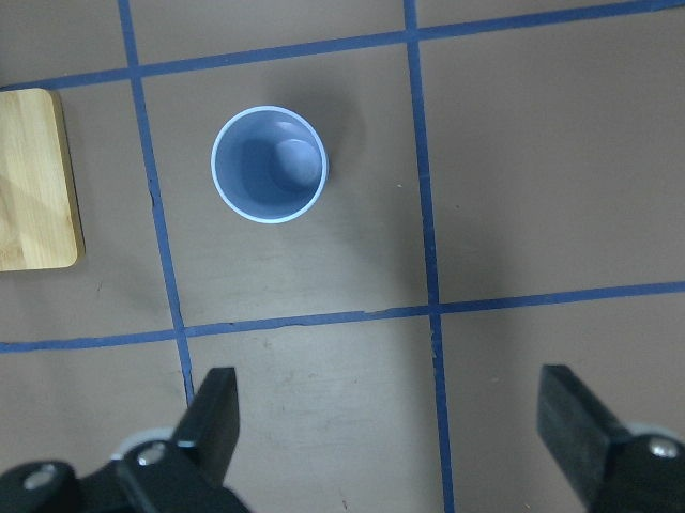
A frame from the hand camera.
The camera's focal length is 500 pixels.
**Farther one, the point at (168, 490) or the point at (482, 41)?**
the point at (482, 41)

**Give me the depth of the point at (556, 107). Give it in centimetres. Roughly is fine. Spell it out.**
forty-one centimetres

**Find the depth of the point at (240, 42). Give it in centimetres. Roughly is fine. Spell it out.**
forty-two centimetres

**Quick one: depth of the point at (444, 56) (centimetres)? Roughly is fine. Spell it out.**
forty-one centimetres

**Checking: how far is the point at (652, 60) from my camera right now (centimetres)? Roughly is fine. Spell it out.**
forty centimetres

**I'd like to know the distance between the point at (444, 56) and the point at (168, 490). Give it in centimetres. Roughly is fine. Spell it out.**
forty centimetres

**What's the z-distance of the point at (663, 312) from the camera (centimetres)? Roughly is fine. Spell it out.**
forty-four centimetres

